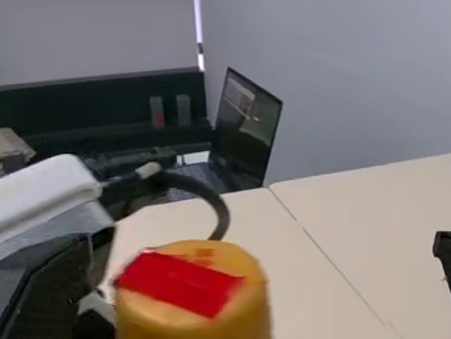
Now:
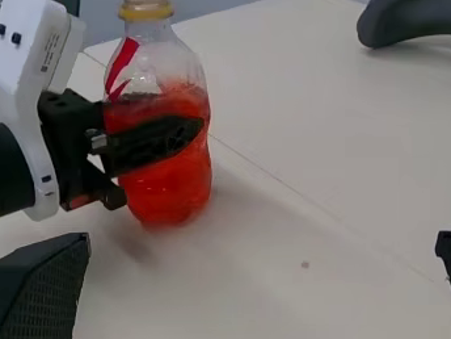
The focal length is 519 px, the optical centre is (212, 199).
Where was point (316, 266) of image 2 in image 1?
out of view
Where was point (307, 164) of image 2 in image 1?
out of view
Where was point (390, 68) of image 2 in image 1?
out of view
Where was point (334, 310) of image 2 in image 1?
out of view
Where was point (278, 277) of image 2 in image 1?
out of view
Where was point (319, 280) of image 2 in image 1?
out of view
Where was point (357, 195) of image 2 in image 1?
out of view
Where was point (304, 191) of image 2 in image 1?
out of view
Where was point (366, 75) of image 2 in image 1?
out of view
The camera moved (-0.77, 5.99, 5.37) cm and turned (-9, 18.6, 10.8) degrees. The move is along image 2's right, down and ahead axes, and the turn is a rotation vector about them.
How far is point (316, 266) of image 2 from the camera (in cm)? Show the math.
In image 1: out of view, so can't triangulate
Depth by eye: about 32.6 cm
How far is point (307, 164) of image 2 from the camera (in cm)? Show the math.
In image 1: out of view, so can't triangulate
Depth by eye: about 42.0 cm
